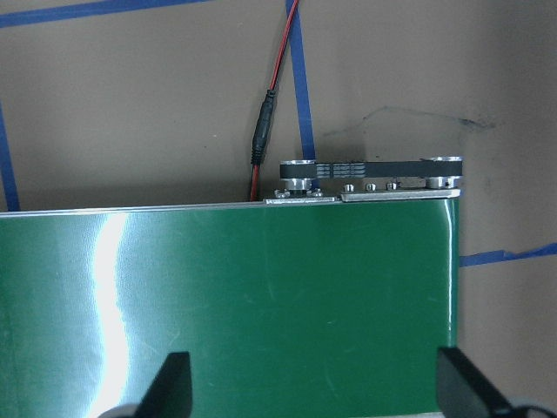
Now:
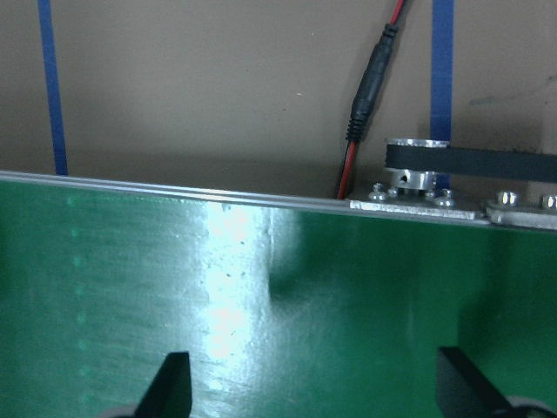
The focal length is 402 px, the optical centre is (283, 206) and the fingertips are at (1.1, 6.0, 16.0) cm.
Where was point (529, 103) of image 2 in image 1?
[356, 133]
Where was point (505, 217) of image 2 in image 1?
[349, 197]
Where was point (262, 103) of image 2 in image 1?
[187, 143]
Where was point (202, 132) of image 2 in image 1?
[141, 167]
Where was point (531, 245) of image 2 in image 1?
[364, 211]
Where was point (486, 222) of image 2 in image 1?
[340, 201]
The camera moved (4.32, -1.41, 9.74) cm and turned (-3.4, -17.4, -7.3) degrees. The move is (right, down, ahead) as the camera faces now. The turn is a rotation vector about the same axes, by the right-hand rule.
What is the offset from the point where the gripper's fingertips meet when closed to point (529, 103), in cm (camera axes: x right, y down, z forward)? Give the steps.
Match in image 1: (356, 133)
Lens distortion: small, but there's too little parallax to triangulate reliably
Estimated depth ≈ 19.4 cm
Right of the camera = (x − centre x) × depth ÷ focal length = (529 − 283) × 19.4 ÷ 402 = 11.9 cm
Down from the camera = (y − centre y) × depth ÷ focal length = (103 − 206) × 19.4 ÷ 402 = -5.0 cm
From the fingertips = (right, down, depth) − fingertips = (11.9, -5.0, 19.4) − (1.1, 6.0, 16.0) = (10.8, -11.0, 3.4) cm
Would the fingertips close on that exact spot? no
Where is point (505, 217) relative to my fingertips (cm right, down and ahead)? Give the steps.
Match in image 1: (349, 197)
Lens distortion: small
Corrected for the turn = (349, 197) rotated by (3.4, 17.4, 7.3) degrees = (488, 189)
Disparity in y = 189 − 217 = -28 px
Pixels from centre = 189 − 206 = -17 px
Depth = (focal length × move down − pixels from centre × move ahead) ÷ disparity = (402 × (-1.41) − (-17) × 9.74) ÷ (-28) = (-566.82 − (-165.58)) ÷ (-28) = -401.24 ÷ (-28) = 14.3 cm
Right of the camera = (x − centre x) × depth ÷ focal length = (505 − 283) × 14.3 ÷ 402 = 7.9 cm
Down from the camera = (y − centre y) × depth ÷ focal length = (217 − 206) × 14.3 ÷ 402 = 0.4 cm
From the fingertips = (right, down, depth) − fingertips = (7.9, 0.4, 14.3) − (1.1, 6.0, 16.0) = (6.8, -5.6, -1.7) cm
Would the fingertips close on that exact spot? no
